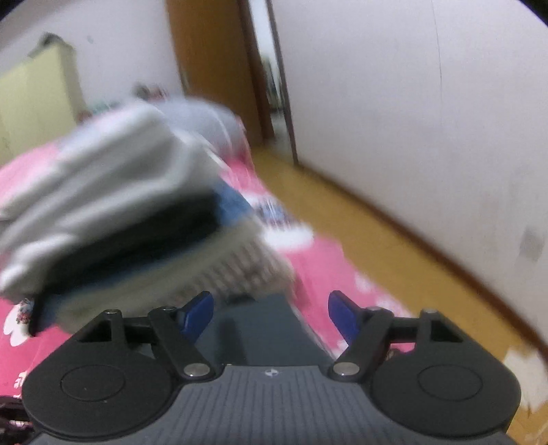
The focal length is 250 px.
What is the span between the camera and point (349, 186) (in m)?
1.407

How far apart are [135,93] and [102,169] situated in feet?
7.709

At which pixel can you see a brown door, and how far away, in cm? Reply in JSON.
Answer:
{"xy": [212, 68], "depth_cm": 184.5}

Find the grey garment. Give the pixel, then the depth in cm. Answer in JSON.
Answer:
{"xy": [131, 177], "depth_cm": 17.0}

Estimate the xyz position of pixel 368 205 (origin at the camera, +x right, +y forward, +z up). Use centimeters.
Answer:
(52.8, 133.4, 15.5)

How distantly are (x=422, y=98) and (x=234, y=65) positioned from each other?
6.135 feet

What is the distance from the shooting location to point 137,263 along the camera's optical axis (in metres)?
0.186

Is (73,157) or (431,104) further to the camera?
(431,104)

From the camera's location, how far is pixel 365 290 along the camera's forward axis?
0.338 meters

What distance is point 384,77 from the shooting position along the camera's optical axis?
79.0cm

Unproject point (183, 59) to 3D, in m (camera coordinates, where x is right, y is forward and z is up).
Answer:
(-0.723, 1.666, 1.429)

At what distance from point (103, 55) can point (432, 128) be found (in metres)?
2.593

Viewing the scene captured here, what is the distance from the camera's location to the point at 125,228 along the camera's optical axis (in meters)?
0.176

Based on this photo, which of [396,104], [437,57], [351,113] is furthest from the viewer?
[351,113]

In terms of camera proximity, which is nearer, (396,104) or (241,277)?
(241,277)

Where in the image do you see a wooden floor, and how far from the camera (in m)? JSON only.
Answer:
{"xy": [376, 239], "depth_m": 1.208}

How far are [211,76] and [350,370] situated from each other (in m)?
2.349

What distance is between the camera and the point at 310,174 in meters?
1.811

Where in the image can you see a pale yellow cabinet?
[37, 96]

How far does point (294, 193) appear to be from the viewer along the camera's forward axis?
5.608 feet

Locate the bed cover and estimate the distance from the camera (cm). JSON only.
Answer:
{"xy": [325, 274], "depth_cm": 37.6}

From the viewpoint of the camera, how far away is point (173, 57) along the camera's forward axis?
1.749m
